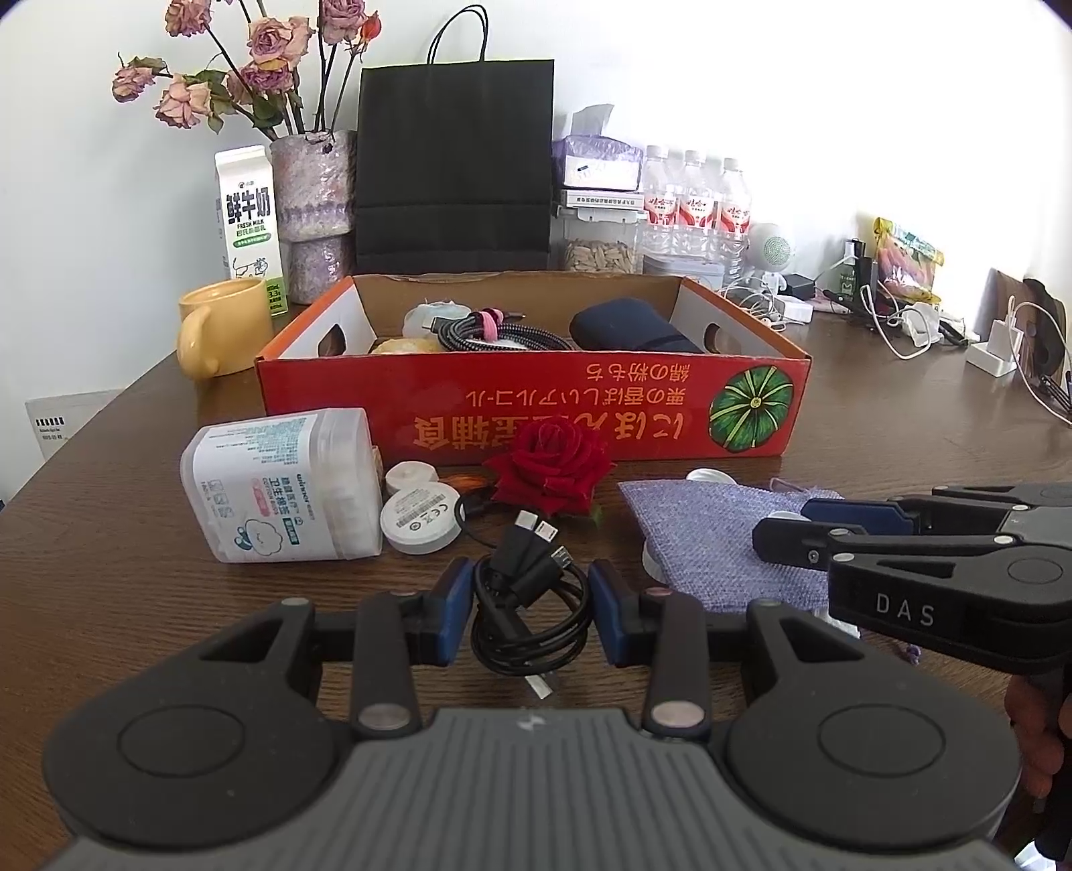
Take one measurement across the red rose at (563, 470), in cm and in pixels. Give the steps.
Actual size ≈ 4.8 cm
Edges: (505, 451), (600, 482)
Apparent size = sqrt((600 - 505)^2 + (482 - 451)^2) = 100 px
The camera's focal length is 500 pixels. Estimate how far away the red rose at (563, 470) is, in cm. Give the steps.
Depth = focal length * actual size / apparent size = 500 * 4.8 / 100 = 24.0 cm
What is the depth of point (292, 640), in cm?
7.7
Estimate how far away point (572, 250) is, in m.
0.613
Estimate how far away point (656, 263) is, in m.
0.626
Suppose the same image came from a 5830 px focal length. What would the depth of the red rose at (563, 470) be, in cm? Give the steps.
Depth = focal length * actual size / apparent size = 5830 * 4.8 / 100 = 279.8 cm
